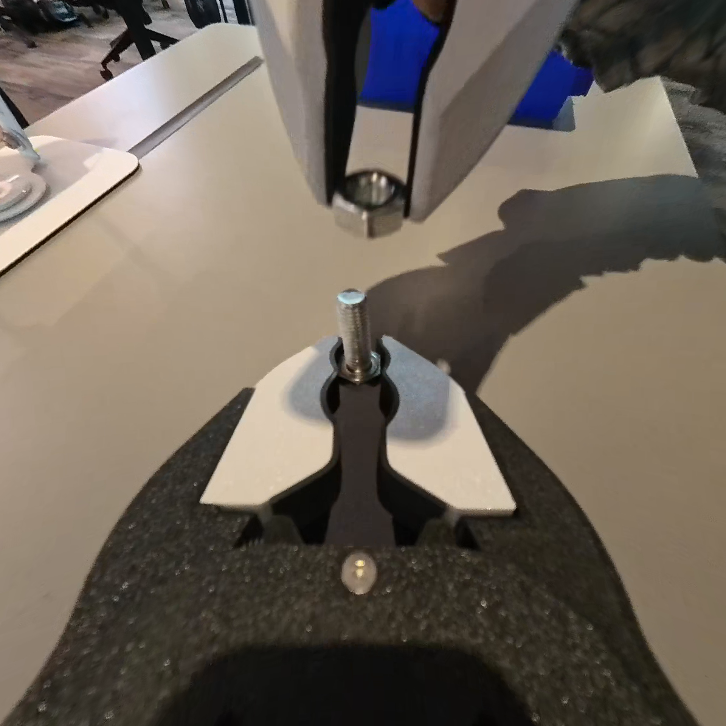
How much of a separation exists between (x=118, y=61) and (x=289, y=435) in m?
3.75

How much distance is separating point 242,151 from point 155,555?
414 millimetres

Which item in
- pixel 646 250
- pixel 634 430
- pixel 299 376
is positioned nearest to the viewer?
pixel 299 376

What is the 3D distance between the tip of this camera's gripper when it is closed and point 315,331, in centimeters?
8.7

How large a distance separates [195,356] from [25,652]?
157 millimetres

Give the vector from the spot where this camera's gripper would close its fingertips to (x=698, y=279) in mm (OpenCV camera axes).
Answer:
(272, -58, 103)

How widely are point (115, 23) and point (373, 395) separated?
4.59 meters

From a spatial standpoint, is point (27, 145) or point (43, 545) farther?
point (27, 145)

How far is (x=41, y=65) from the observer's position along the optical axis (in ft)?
7.42

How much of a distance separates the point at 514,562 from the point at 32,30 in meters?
4.77

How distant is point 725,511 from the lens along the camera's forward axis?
0.16 m

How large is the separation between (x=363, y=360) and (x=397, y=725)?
0.286ft

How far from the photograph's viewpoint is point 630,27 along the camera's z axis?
0.16 metres

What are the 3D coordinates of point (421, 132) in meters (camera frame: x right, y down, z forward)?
(0.012, -0.048, 0.063)

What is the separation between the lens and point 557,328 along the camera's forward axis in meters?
0.22

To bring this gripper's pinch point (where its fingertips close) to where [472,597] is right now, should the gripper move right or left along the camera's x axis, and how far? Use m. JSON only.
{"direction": "right", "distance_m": 0.018}

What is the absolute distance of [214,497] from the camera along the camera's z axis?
64 millimetres

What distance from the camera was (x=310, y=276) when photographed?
0.818 feet

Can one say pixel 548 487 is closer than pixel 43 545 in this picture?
Yes

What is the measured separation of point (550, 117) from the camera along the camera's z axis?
14.98 inches

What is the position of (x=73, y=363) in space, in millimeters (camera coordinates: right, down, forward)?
(-198, 0, 209)

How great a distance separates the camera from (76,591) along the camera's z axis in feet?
0.48

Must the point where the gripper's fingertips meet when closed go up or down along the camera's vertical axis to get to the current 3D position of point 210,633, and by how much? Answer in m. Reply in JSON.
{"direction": "down", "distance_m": 0.048}

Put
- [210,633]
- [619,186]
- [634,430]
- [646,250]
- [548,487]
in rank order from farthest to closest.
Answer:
[619,186] → [646,250] → [634,430] → [548,487] → [210,633]

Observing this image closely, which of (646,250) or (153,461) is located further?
(646,250)

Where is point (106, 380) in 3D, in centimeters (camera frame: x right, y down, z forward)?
(-17.0, 1.2, 20.2)

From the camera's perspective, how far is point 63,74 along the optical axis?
218.8cm
